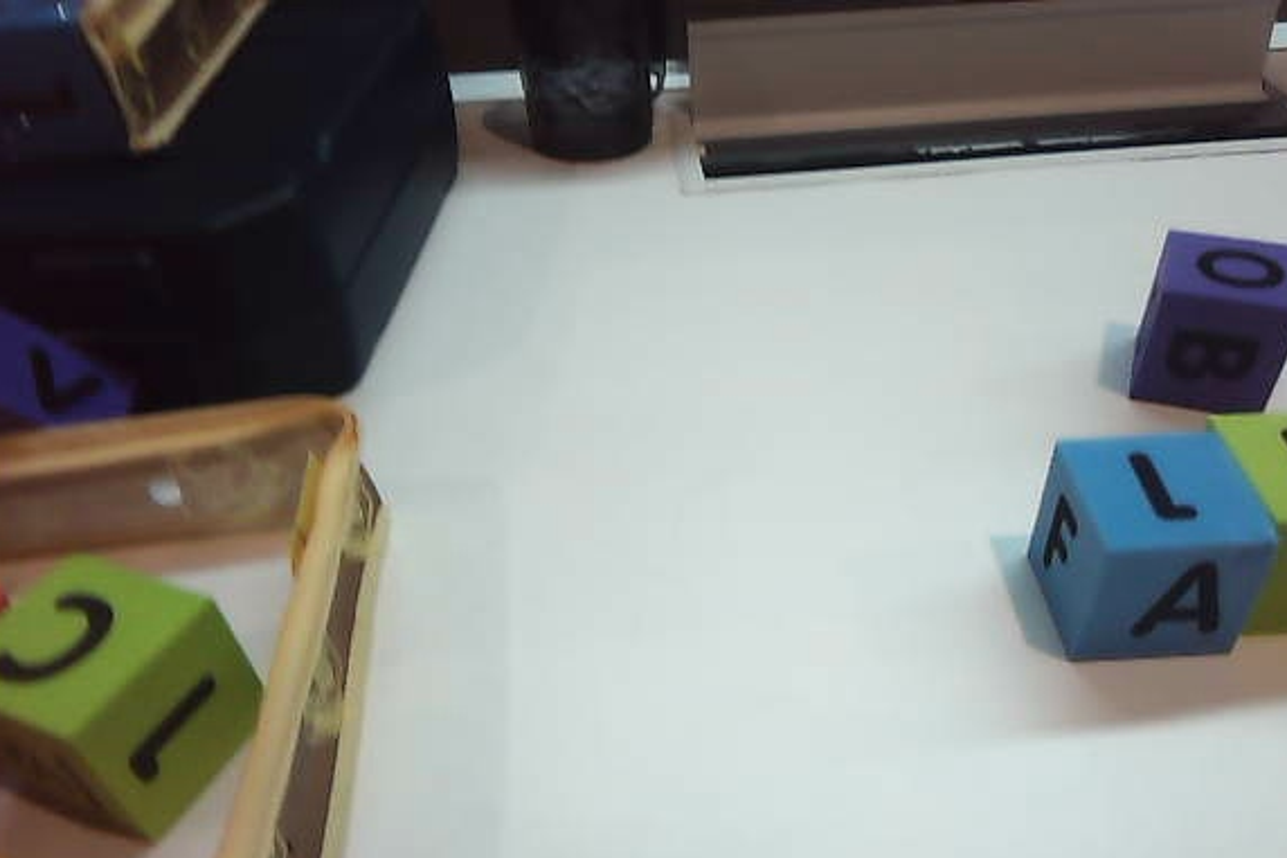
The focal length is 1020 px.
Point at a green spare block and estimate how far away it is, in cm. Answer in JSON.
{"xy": [120, 696], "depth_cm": 25.6}
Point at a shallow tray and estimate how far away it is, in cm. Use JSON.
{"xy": [322, 744], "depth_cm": 28.5}
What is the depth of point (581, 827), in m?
0.28
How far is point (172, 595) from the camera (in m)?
0.28
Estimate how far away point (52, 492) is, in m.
0.34
